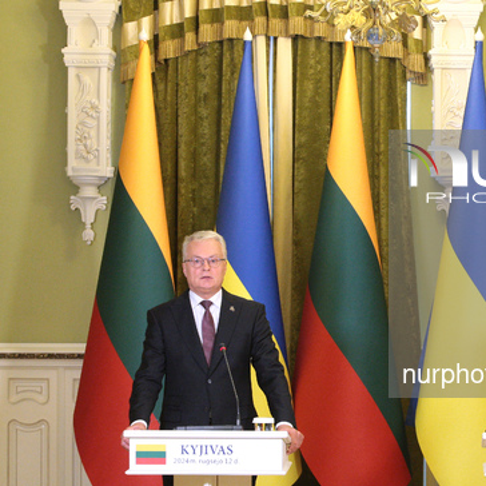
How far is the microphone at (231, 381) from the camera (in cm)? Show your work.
Edges: (224, 345), (240, 428)
Physical size parallel to the image plane: about 28.9 cm
Size in the image = sqrt((240 - 224)^2 + (428 - 345)^2) = 85 px
Focal length: about 1640 px
Distance from the camera = focal length * physical size / size in the image = 1640 * 28.9 / 85 = 557.6 cm
